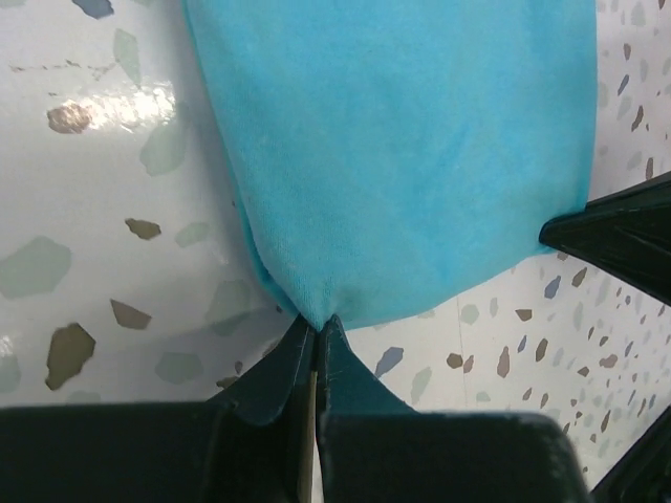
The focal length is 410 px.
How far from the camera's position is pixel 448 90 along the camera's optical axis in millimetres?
169

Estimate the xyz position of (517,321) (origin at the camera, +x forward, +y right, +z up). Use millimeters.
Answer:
(247, 106, -40)

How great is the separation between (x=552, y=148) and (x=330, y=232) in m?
0.134

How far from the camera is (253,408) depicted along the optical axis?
7.0 cm

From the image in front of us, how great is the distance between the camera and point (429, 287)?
17.7 cm

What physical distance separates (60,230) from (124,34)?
5.9cm

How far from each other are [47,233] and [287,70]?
0.284 feet

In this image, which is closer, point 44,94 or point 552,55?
point 44,94

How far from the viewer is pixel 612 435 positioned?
36.2 cm

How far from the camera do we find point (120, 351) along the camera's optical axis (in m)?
0.129

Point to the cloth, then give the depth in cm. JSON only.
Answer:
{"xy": [409, 157], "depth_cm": 16.4}

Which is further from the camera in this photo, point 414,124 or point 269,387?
point 414,124

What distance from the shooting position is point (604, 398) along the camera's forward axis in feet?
1.108

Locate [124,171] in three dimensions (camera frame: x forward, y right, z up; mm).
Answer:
(121, -65, 25)

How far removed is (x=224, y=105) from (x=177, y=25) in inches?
1.06

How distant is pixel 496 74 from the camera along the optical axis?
18.3cm

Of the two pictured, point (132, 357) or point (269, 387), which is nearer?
point (269, 387)

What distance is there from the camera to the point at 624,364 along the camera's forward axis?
13.65 inches
